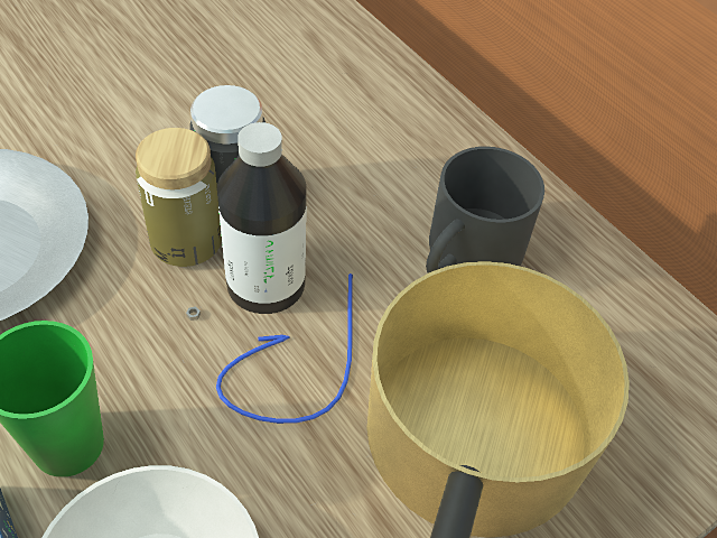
Please report how much more distance separates the camera from the spot at (565, 173) than from the pot at pixel (492, 397).
=> ~33.8 cm.
When you look at this picture and think about how far things are from the camera, which would you say is nearer, the mug at pixel (489, 196) or the bottle at pixel (262, 223)?
=> The bottle.
Estimate the camera's range to the spot at (434, 234).
=> ~73.9 cm.
From the camera, how far is the spot at (47, 446)?
=> ~56.2 cm.
Distance of the mug at pixel (489, 196) relative to the spot at (398, 307)?
=> ~20.3 cm.
How far is the bottle at pixel (262, 223) to the pot at pixel (492, 397)?
=> ~21.9 cm.
